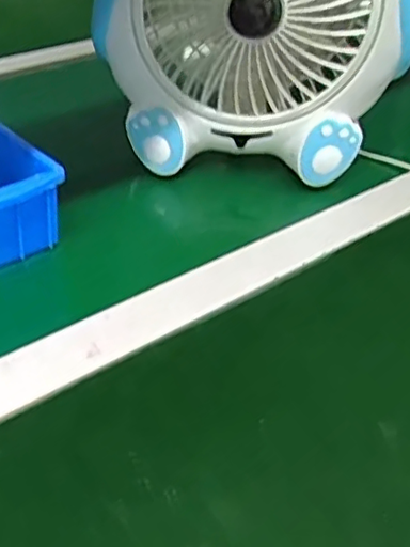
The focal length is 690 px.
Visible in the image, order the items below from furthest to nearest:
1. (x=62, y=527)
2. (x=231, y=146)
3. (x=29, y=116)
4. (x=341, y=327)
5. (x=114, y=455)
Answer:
(x=29, y=116), (x=231, y=146), (x=341, y=327), (x=114, y=455), (x=62, y=527)

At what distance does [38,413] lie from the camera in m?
0.384

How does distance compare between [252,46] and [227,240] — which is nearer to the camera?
[252,46]

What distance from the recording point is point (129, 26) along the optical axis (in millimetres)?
546

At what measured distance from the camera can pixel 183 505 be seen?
347 mm

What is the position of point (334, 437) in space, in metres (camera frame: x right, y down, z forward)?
(0.069, 0.087, 0.388)

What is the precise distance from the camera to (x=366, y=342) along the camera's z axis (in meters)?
0.469

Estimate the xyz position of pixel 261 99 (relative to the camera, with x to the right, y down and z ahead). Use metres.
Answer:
(0.047, -0.146, 0.574)

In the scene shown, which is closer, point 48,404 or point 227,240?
point 48,404

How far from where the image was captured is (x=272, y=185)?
63.2cm

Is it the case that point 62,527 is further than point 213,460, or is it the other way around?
point 213,460

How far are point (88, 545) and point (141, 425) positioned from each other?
0.072 meters

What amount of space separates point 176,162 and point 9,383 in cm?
26.9

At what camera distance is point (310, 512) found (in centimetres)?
35.8

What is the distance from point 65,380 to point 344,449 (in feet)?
0.519

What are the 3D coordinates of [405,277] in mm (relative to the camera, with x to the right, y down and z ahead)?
(148, 2, 532)

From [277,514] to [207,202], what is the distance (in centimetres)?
34.0

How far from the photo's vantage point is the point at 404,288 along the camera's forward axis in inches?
20.58

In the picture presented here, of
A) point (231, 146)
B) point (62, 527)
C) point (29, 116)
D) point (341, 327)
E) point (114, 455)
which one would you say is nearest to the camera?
point (62, 527)

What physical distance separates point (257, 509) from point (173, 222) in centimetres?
33.6

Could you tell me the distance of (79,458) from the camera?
0.360m

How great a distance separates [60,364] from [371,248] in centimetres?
25.6

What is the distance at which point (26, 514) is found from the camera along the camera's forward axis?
335mm
